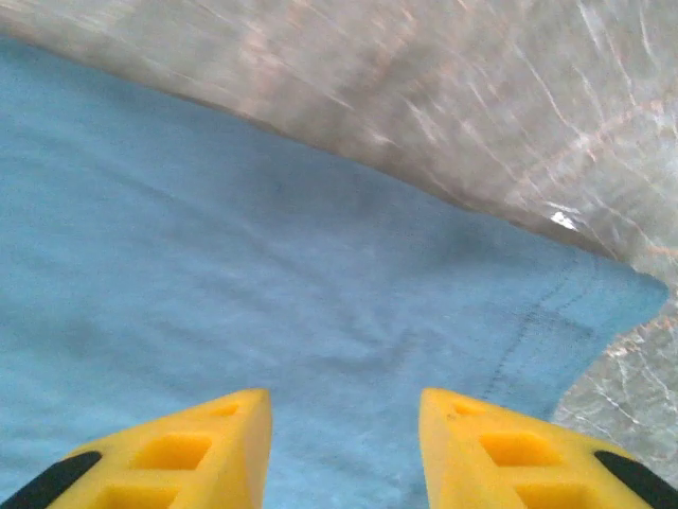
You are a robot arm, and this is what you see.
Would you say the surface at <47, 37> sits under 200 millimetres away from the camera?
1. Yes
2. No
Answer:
1. Yes
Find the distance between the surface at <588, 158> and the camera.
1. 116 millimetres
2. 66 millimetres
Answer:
1. 116 millimetres
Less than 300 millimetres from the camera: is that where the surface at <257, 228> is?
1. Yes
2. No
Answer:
1. Yes
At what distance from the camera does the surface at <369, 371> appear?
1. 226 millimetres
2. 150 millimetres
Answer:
2. 150 millimetres
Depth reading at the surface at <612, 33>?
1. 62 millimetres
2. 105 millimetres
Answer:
2. 105 millimetres
